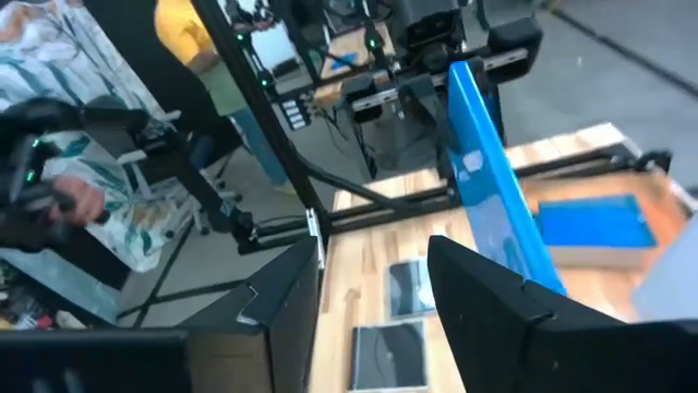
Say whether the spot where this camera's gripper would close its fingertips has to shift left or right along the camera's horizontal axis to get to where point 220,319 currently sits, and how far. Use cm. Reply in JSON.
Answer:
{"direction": "left", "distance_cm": 3.2}

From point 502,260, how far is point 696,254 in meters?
0.143

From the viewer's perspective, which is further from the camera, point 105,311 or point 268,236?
point 105,311

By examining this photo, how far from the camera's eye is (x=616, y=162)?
773 millimetres

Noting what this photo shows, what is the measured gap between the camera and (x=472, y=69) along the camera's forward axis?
0.311 meters

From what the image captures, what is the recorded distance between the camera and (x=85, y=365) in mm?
34

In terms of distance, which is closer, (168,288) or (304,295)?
(304,295)

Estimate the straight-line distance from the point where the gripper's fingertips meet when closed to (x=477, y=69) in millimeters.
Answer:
262

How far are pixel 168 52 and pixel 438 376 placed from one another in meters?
3.097

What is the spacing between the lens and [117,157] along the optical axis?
90.70 inches

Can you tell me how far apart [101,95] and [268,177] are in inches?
52.18

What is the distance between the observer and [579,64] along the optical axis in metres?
2.667

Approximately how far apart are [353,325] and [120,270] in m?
2.528

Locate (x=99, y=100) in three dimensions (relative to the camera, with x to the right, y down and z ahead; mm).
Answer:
(-1778, -660, 2533)

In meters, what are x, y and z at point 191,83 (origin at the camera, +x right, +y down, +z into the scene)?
(-1.312, -0.922, 2.985)

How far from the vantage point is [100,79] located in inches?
100.91

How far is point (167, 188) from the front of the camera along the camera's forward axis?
8.422ft

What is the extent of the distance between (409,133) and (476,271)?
233.3 centimetres

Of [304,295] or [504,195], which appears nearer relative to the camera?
[304,295]

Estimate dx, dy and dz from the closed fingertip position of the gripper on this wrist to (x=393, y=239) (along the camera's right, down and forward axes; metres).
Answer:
(0.102, 0.095, 0.761)

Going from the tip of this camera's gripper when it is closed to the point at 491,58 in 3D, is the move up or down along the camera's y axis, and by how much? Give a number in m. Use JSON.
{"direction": "up", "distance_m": 0.142}

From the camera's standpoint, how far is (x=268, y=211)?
2.651m

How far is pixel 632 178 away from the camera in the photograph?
0.726 m

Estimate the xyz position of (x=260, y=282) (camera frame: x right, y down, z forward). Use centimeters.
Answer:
(-1.8, 1.9, 7.4)

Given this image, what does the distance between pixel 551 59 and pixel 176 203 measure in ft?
10.922

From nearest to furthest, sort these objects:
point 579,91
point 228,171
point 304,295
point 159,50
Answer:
point 304,295 → point 579,91 → point 159,50 → point 228,171

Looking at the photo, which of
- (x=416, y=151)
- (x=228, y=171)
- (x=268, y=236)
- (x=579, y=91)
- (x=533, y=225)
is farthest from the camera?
(x=228, y=171)
